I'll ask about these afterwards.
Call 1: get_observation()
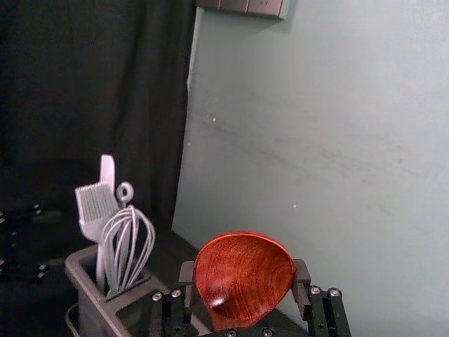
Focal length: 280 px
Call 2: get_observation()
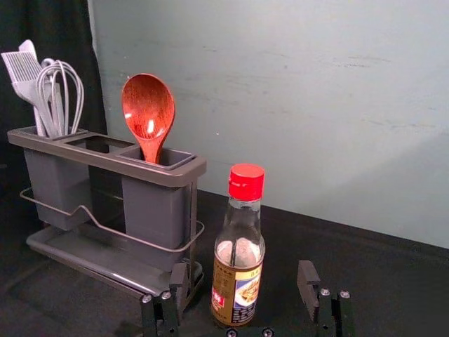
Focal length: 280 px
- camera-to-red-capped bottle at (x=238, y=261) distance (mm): 241
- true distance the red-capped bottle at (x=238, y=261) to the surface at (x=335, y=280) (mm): 192
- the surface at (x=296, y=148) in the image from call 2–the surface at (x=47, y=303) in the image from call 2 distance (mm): 663
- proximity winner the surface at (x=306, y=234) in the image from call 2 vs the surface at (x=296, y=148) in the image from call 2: surface at (x=306, y=234) in the image from call 2
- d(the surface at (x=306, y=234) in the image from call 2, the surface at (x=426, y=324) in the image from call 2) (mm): 182
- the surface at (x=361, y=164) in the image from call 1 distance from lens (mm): 630
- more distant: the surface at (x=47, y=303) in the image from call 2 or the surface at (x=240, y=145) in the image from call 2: surface at (x=240, y=145) in the image from call 2
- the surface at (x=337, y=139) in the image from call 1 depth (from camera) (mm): 650
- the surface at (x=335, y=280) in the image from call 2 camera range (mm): 362
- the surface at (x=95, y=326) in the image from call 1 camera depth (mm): 277
